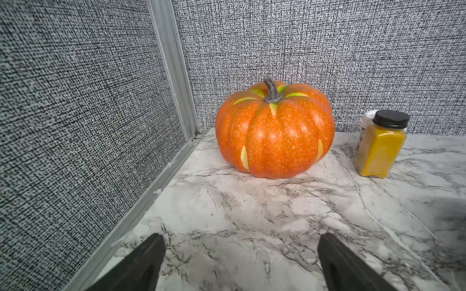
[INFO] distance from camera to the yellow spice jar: 26 centimeters
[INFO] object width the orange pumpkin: 19 centimeters
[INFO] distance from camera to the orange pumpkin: 24 centimeters
